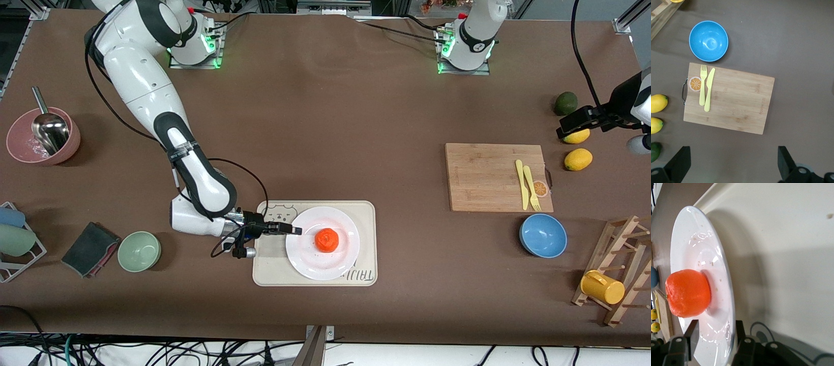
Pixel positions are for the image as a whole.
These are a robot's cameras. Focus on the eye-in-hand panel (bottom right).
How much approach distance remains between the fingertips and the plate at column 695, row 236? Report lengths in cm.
5.8cm
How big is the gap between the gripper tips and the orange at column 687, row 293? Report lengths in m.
0.061m
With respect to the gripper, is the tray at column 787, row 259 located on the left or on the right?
Right
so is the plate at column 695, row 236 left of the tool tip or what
Yep
